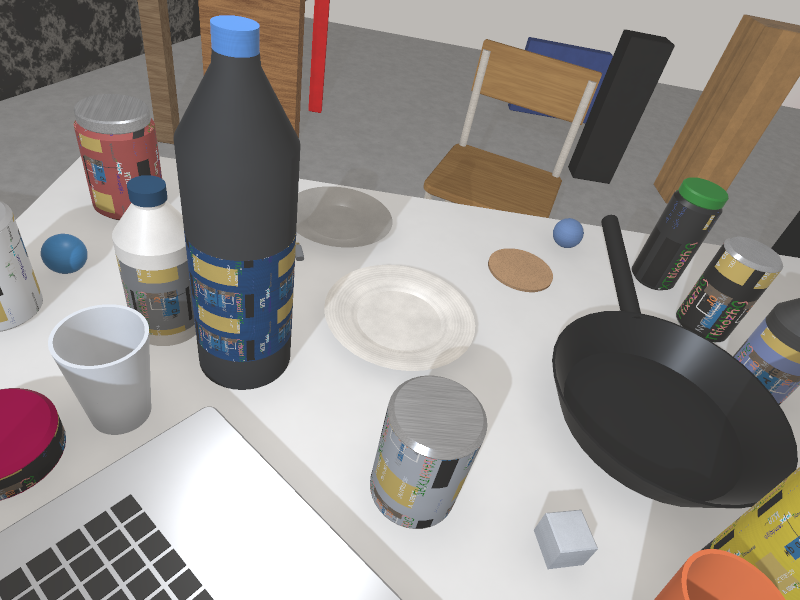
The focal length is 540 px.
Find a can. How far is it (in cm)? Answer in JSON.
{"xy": [426, 450], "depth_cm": 37.0}
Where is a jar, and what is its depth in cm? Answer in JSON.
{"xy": [115, 148], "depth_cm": 60.5}
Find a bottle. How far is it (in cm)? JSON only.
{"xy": [155, 262], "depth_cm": 47.0}
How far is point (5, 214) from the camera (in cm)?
47.7
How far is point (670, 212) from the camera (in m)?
0.691
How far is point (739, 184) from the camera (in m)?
3.477
